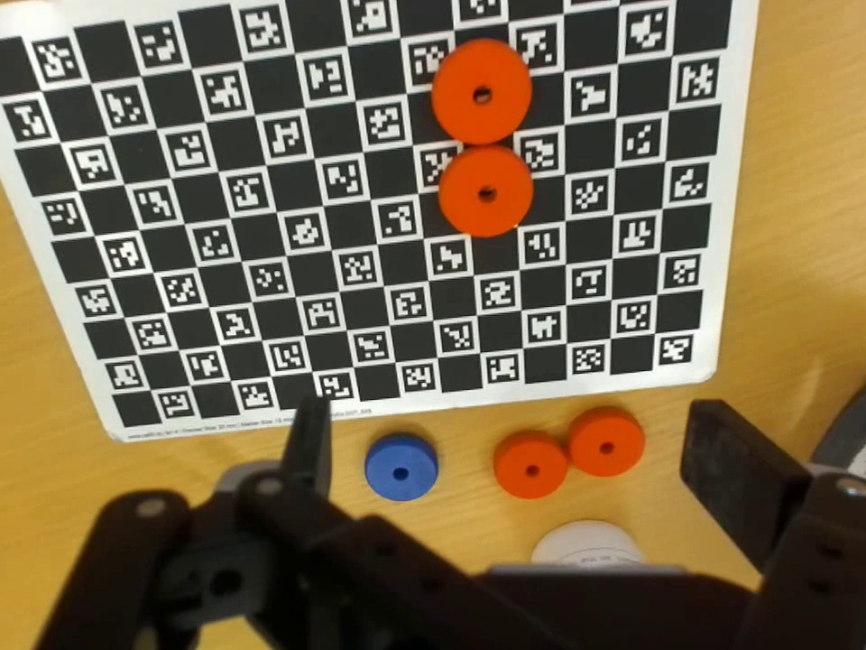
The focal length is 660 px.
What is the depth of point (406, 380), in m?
0.32
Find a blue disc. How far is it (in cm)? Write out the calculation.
Pixel: (400, 470)
Edges: (364, 467), (437, 467)
Apparent span = 437 - 364 = 73 px
Physical span ≈ 3.7 cm
Distance from the camera = focal length × physical span / apparent span = 660 × 3.7 / 73 = 33.5 cm
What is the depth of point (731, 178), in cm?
26.9
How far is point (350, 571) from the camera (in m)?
0.09
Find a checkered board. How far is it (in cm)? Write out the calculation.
Pixel: (224, 150)
Edges: (18, 219), (732, 219)
Apparent span = 732 - 18 = 714 px
Physical span ≈ 30.1 cm
Distance from the camera = focal length × physical span / apparent span = 660 × 30.1 / 714 = 27.8 cm
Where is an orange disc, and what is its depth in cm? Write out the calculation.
Pixel: (480, 91)
Edges: (481, 39), (481, 143)
Apparent span = 143 - 39 = 104 px
Physical span ≈ 3.7 cm
Distance from the camera = focal length × physical span / apparent span = 660 × 3.7 / 104 = 23.5 cm
